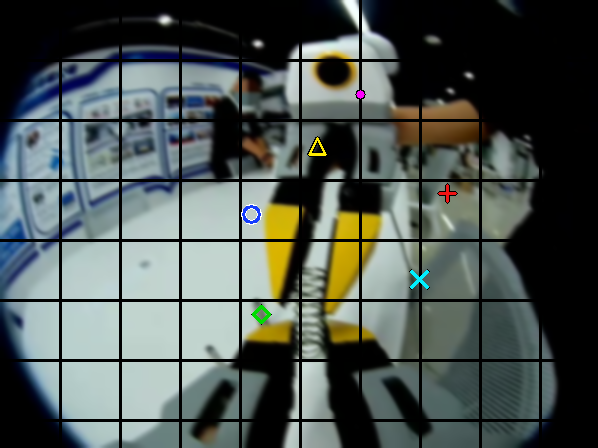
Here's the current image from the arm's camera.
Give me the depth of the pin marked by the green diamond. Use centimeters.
24.9 centimeters
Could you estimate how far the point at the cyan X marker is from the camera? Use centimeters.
31.7 centimeters
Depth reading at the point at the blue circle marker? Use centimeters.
68.4 centimeters
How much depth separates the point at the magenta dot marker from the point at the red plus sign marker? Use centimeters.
312.5 centimeters
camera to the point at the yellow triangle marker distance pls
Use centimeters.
12.5 centimeters
